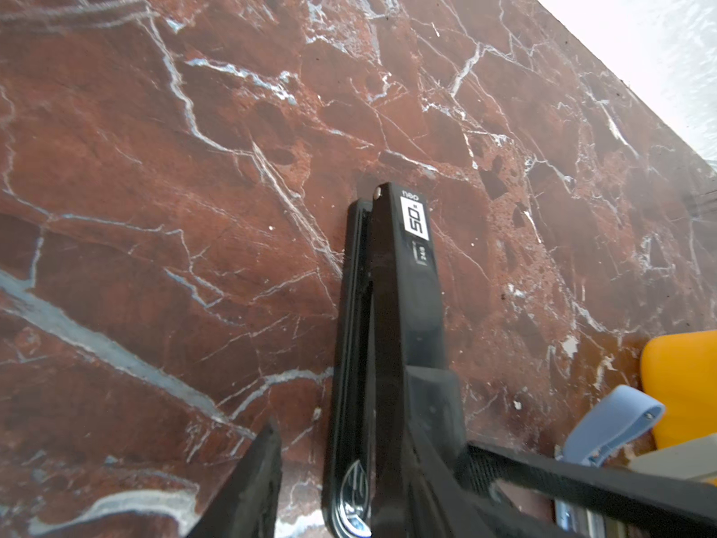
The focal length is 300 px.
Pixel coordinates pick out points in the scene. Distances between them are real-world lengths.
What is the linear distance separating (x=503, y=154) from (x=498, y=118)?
34mm

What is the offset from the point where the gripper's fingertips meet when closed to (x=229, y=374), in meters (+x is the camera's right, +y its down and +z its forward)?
(-0.047, -0.009, 0.029)

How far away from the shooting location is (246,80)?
0.156 meters

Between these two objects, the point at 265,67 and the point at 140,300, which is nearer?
the point at 140,300

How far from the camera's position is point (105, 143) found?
0.118m

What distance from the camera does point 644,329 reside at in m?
0.309

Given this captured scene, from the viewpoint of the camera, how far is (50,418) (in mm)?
94

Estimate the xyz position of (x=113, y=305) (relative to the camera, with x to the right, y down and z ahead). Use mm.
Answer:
(-93, 13, 109)

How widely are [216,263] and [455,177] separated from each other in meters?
0.171

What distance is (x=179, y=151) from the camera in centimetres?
13.2

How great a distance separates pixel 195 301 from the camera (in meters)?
0.123

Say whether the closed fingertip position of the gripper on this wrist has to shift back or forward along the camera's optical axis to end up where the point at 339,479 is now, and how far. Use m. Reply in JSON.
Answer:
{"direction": "forward", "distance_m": 0.036}

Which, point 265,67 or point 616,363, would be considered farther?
point 616,363

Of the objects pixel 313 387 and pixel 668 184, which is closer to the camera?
pixel 313 387

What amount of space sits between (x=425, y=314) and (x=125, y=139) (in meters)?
0.143

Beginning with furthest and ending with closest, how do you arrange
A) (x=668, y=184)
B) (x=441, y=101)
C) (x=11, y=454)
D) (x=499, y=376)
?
(x=668, y=184) → (x=441, y=101) → (x=499, y=376) → (x=11, y=454)

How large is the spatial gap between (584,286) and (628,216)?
0.463 feet

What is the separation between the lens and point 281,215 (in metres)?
0.150

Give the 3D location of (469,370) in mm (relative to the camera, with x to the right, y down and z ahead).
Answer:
(67, 58, 188)

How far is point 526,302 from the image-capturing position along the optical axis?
0.229m

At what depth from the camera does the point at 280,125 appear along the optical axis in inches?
6.32

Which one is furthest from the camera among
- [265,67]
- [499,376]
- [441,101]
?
[441,101]

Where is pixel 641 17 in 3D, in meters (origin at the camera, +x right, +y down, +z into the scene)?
(0.358, -0.299, 0.406)

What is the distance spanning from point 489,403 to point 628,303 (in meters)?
0.213

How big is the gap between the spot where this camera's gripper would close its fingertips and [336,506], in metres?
0.055

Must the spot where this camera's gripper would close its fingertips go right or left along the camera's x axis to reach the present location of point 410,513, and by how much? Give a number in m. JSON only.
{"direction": "right", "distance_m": 0.020}
